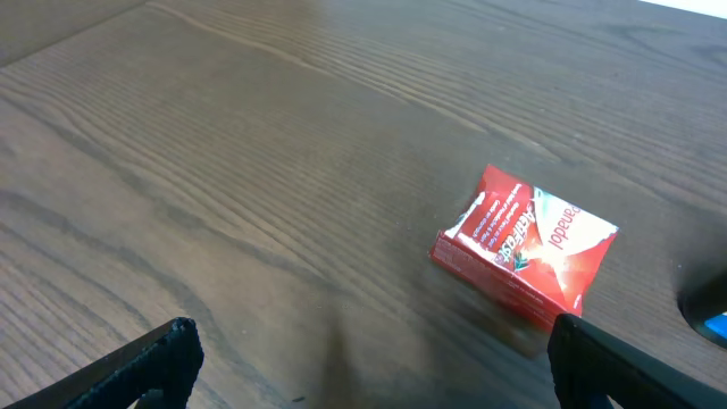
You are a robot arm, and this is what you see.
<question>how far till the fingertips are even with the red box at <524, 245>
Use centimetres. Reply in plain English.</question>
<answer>About 10.1 cm, forward only.</answer>
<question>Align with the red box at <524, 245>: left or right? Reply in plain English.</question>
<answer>The answer is right.</answer>
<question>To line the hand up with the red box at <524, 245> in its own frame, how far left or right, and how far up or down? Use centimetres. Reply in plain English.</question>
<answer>Shift 8.8 cm to the right and 3.7 cm down.</answer>
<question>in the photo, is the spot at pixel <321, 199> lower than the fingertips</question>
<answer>No.</answer>
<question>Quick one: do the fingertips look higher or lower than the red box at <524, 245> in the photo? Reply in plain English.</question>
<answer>In the photo, the fingertips appear lower than the red box at <524, 245>.</answer>
